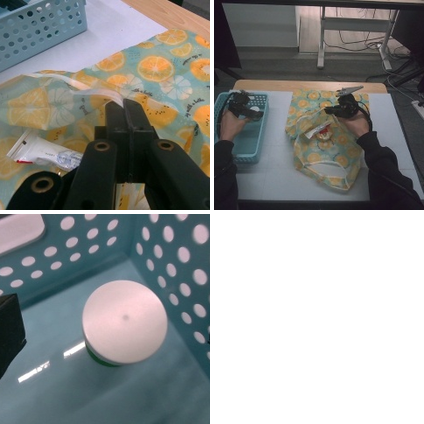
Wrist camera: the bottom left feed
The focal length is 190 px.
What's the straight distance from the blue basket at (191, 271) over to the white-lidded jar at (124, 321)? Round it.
5cm
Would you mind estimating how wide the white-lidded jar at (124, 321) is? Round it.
4cm
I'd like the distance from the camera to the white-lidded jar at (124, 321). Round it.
9cm
